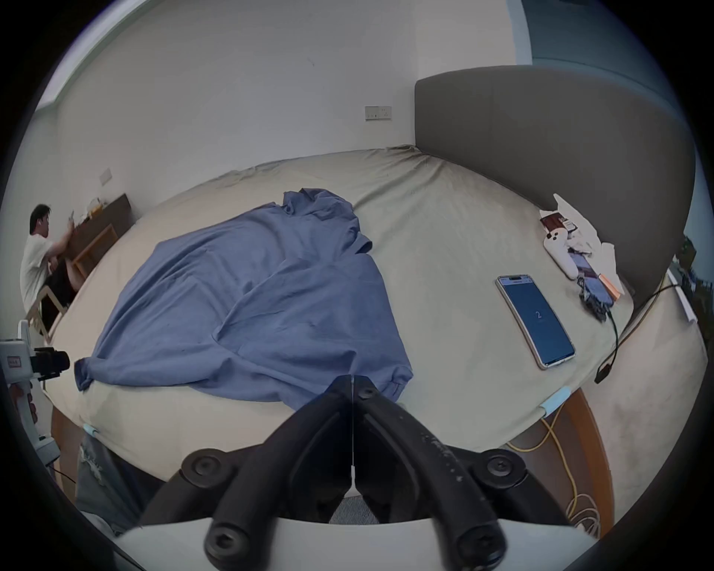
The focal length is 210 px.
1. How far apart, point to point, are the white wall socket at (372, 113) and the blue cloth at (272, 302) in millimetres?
1403
